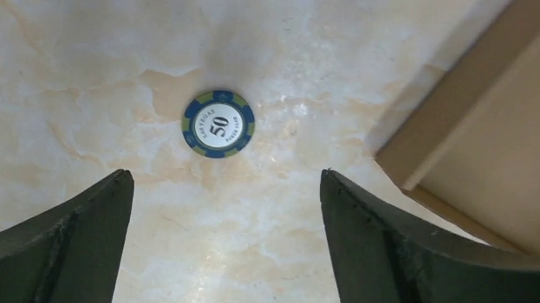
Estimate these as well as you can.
The sideways direction that takes the gripper away from the box at (510,149) is left.
the location of the box at (510,149) relative to the blue poker chip at (219,124), in camera left/right, up/down, forward/back: 18 centimeters right, 2 centimeters down and 3 centimeters forward
